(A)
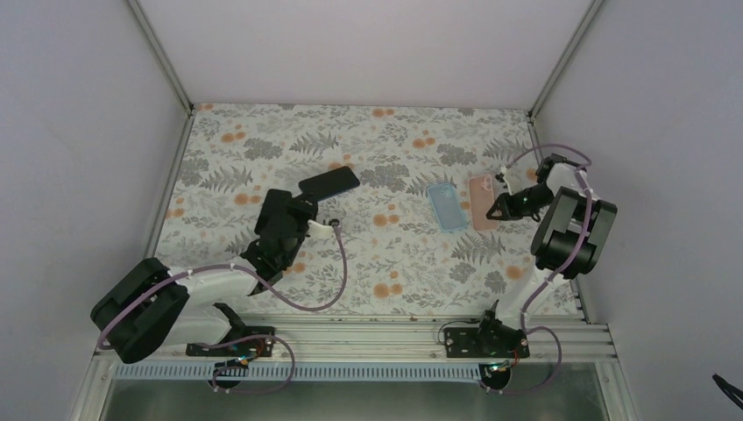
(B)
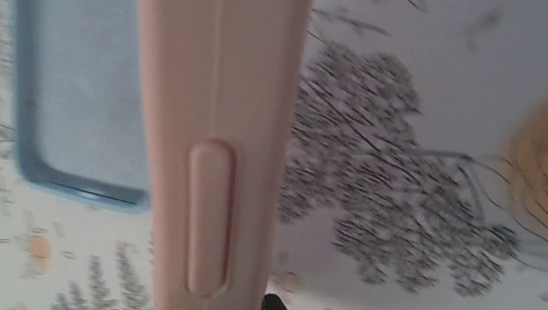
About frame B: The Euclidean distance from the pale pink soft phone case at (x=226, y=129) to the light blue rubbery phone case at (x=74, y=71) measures 14.8 cm.
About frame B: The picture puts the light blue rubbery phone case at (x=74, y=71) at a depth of 16.5 cm.
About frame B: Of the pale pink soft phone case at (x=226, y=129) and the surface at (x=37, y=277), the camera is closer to the pale pink soft phone case at (x=226, y=129).
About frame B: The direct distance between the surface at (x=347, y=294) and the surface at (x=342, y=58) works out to 7.5 cm.
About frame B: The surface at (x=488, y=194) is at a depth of 12.1 cm.
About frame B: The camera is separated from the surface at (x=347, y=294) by 13.8 cm.
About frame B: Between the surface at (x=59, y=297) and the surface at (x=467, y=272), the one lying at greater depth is the surface at (x=59, y=297).
